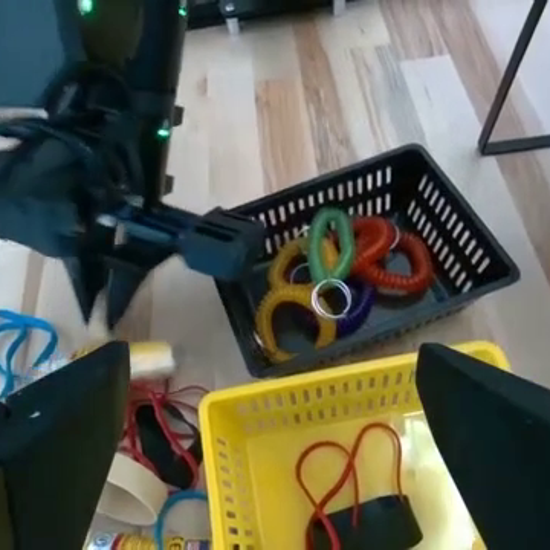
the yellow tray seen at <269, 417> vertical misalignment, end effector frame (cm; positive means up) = -11.6
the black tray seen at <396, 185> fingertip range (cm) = 26.2
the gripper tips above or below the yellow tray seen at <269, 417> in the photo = above
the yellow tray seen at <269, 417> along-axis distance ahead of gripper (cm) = 13.6
